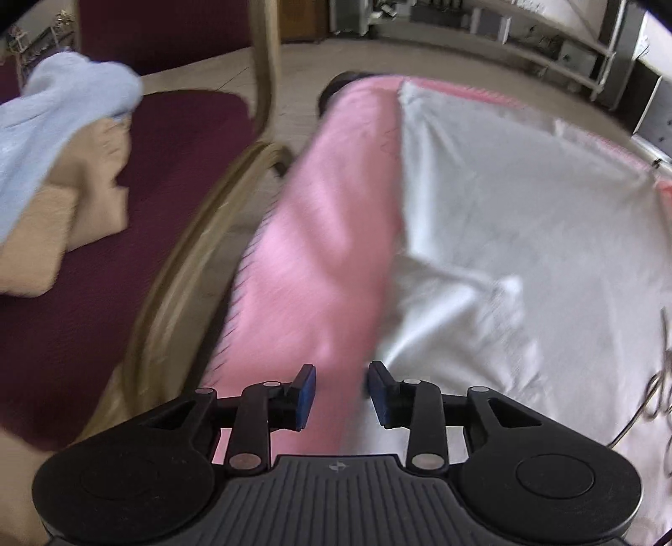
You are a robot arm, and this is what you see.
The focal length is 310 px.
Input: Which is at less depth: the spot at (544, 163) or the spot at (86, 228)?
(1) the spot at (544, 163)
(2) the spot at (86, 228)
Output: 2
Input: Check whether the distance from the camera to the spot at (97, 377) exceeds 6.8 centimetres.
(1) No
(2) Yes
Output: 2
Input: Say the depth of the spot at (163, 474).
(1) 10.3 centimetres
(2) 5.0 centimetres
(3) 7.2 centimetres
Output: 2
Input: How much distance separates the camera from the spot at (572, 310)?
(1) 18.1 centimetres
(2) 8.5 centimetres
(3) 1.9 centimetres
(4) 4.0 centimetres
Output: 1
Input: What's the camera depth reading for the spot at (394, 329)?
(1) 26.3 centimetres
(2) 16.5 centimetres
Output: 2
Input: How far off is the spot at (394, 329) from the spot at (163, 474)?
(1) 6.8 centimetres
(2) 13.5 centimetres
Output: 2
